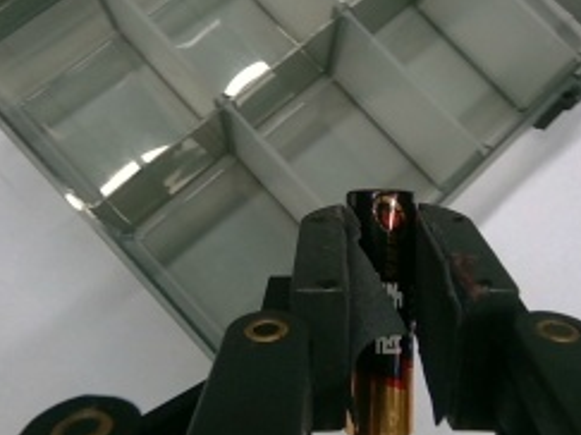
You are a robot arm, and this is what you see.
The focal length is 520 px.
- Where along the depth axis is the box near <302, 92>, counting from the camera?
- Roughly 196mm
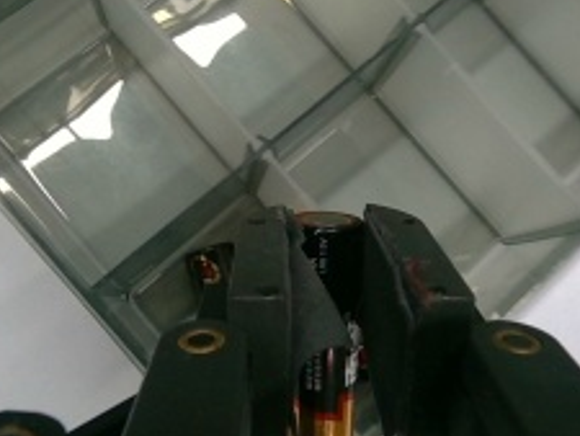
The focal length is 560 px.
- Where along the depth axis is the spot at <529, 21>, counting from the camera?
- Roughly 171mm
